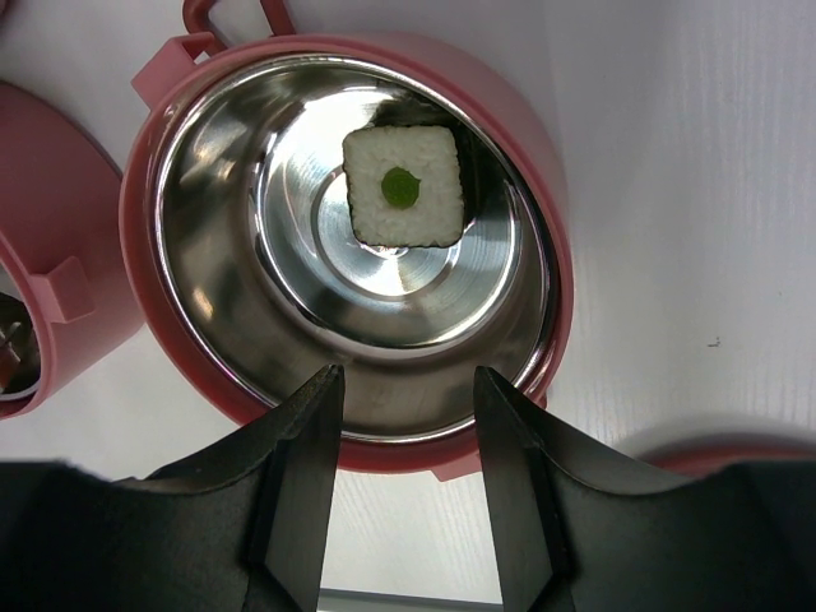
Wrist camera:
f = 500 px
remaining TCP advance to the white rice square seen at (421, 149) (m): 0.062
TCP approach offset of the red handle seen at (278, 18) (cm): 11.0
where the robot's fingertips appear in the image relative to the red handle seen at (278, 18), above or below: below
